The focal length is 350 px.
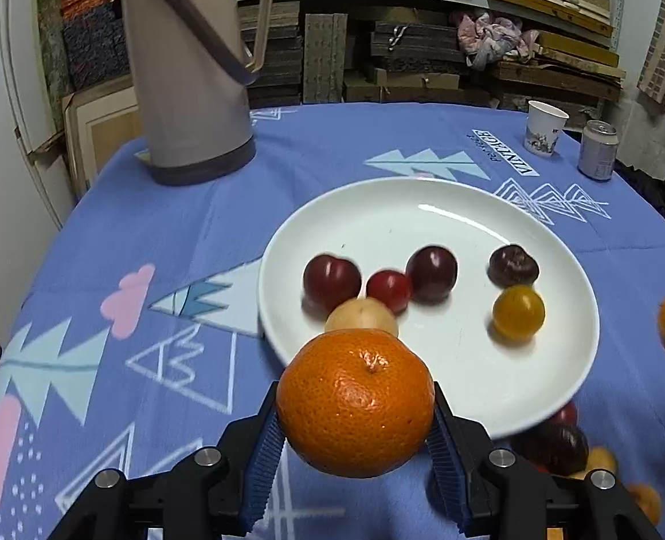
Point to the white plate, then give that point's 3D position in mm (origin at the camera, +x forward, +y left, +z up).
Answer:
(556, 370), at (195, -150, -65)

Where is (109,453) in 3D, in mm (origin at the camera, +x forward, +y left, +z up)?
(176, 151, -116)

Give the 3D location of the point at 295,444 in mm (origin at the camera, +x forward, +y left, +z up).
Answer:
(88, 11, -47)

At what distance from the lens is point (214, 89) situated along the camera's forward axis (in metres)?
0.370

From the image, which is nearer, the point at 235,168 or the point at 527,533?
the point at 527,533

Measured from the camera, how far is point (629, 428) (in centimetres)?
16.7

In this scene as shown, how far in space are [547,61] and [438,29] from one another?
1.574 feet

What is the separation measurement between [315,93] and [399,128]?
0.931 m

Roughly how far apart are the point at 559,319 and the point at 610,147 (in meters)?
0.388

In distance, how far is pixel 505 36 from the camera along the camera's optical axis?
1064mm

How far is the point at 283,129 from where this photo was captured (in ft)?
1.763

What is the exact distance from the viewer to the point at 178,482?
0.063 m

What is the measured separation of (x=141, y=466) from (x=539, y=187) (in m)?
0.526

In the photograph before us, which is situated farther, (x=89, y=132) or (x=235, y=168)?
(x=89, y=132)

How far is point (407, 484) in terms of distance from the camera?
16.6cm

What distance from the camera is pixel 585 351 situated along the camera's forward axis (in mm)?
187

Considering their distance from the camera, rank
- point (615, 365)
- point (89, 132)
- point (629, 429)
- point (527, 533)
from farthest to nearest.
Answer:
point (89, 132), point (615, 365), point (629, 429), point (527, 533)

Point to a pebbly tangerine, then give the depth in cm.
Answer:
(356, 402), 8.3 cm

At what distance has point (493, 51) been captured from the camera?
3.524ft
